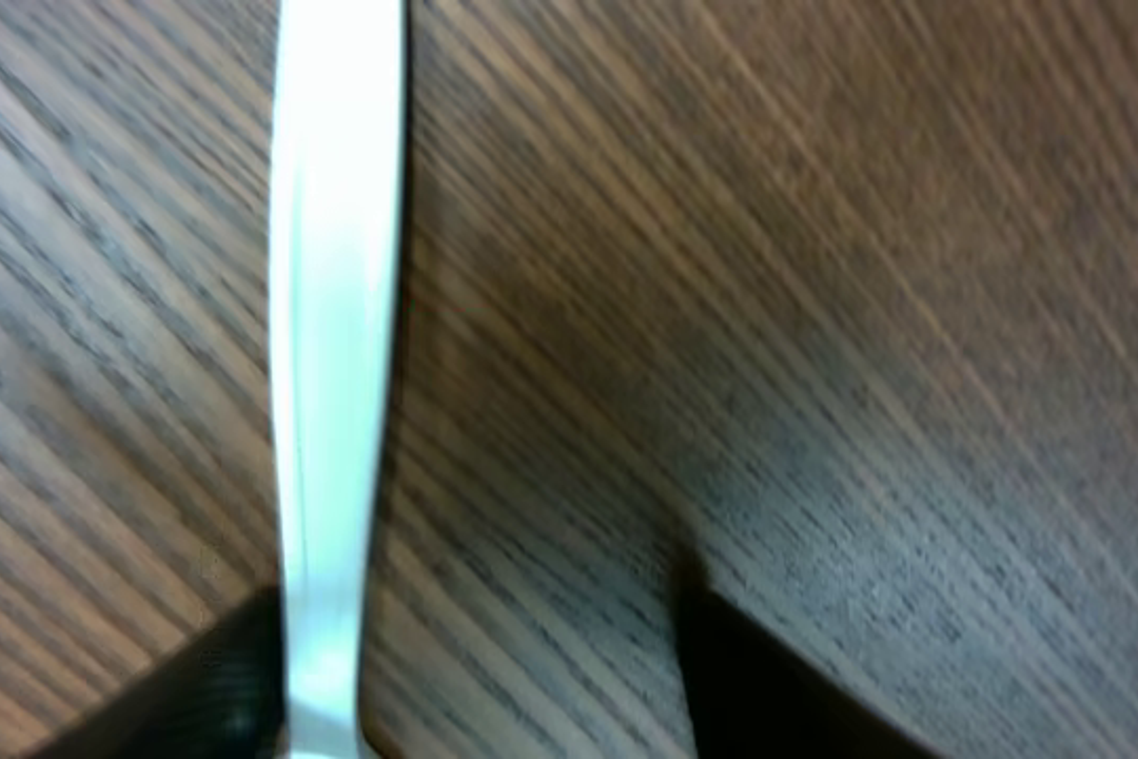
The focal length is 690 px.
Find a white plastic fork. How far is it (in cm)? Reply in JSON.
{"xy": [338, 60], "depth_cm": 6.9}
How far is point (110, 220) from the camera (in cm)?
7.6
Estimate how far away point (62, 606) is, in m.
0.097
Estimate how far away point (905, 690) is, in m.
0.102
